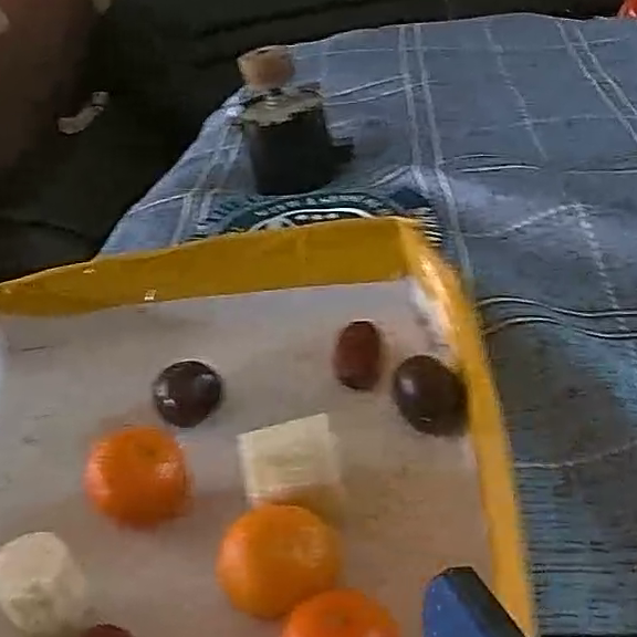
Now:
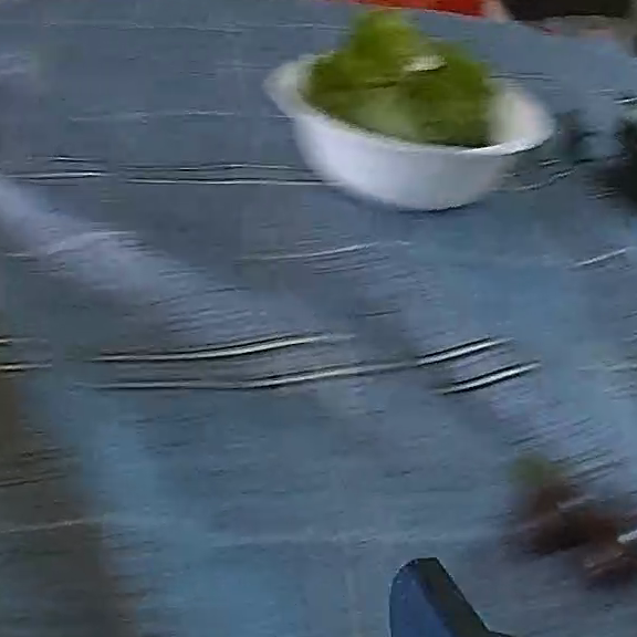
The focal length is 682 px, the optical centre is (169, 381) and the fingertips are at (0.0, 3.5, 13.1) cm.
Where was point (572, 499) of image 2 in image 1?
out of view
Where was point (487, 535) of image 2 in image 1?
out of view
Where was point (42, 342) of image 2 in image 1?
[537, 303]
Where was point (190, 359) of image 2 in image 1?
out of view
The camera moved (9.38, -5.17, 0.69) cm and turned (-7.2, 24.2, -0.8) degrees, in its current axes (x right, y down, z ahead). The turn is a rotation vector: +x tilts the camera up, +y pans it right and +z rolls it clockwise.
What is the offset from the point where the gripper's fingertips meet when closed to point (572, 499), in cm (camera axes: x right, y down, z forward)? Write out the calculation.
Match in image 1: out of view, so can't triangulate
Depth by eye ≈ 21.5 cm
Right of the camera ≈ 14.7 cm
Down from the camera ≈ 4.3 cm
From the fingertips = (right, down, depth) − fingertips = (14.7, 4.3, 21.5) − (0.0, 3.5, 13.1) = (14.7, 0.8, 8.4) cm
Between the fingers? no
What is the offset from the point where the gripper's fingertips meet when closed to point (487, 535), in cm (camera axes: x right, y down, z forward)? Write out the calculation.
Match in image 1: out of view, so can't triangulate
Depth by eye ≈ 22.7 cm
Right of the camera ≈ 11.7 cm
Down from the camera ≈ 5.7 cm
From the fingertips = (right, down, depth) − fingertips = (11.7, 5.7, 22.7) − (0.0, 3.5, 13.1) = (11.7, 2.2, 9.6) cm
Between the fingers? no
